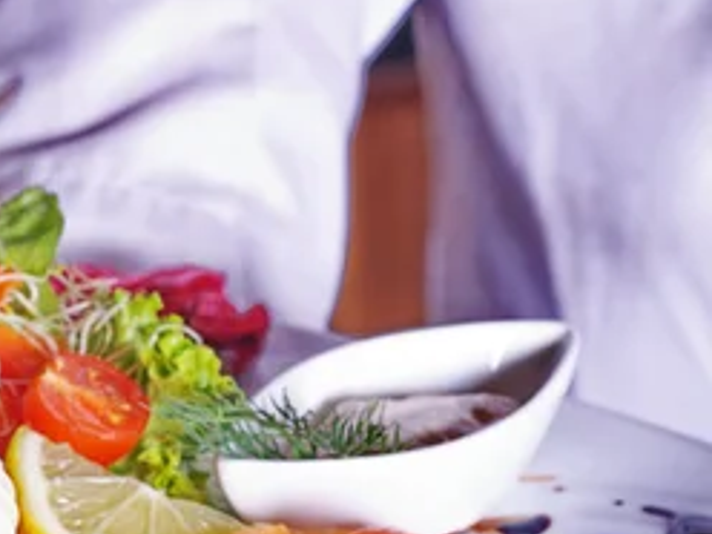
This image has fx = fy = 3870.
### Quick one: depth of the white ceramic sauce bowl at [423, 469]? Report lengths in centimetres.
102.4 cm

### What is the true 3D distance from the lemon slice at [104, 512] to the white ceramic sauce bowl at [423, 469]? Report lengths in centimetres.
8.5 cm

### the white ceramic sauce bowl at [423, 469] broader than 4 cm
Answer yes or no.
yes

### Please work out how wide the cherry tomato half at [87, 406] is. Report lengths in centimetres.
2.5 cm

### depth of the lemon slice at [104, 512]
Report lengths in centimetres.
102.6 cm

